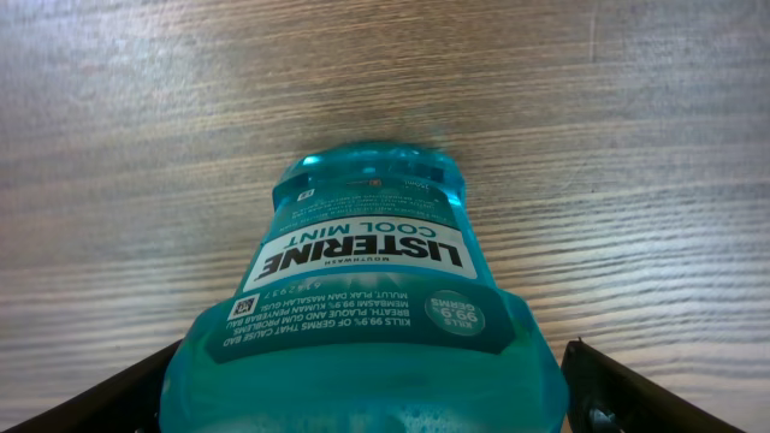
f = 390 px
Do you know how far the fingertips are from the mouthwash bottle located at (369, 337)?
3.3 centimeters

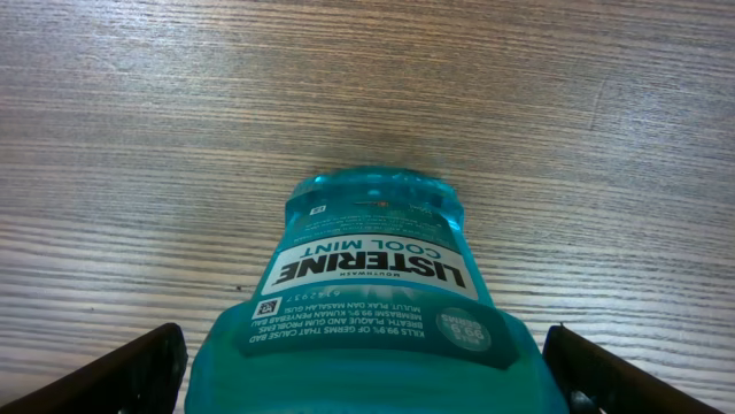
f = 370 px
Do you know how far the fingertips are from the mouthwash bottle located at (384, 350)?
2.7 centimeters

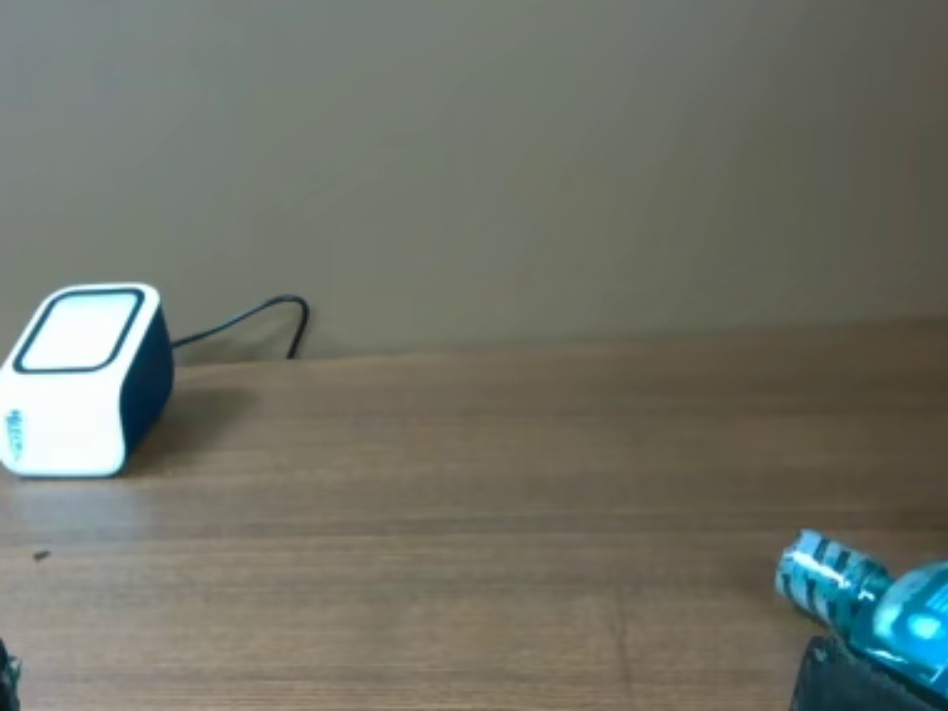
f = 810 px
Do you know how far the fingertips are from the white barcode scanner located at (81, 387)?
43.9 centimeters

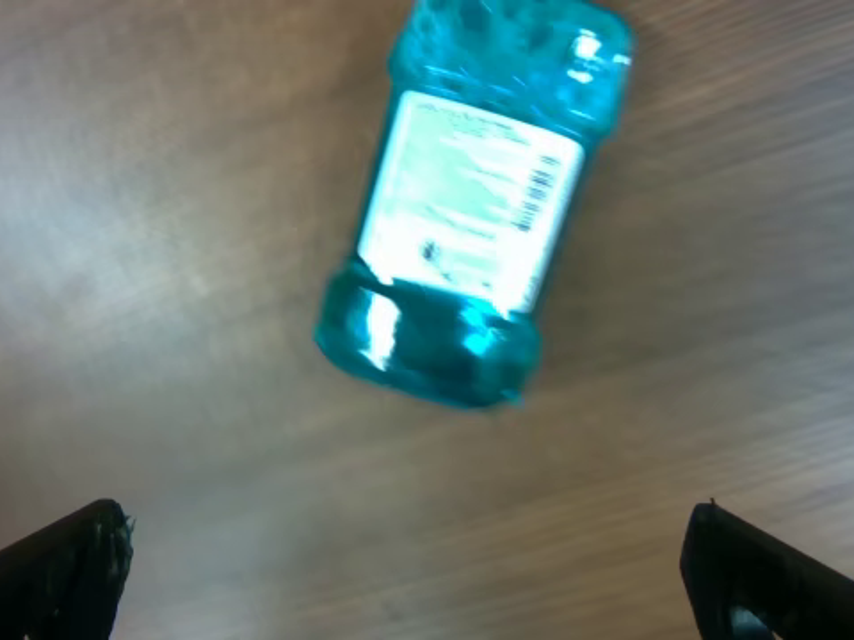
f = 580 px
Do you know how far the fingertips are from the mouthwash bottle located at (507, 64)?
13.5 centimeters

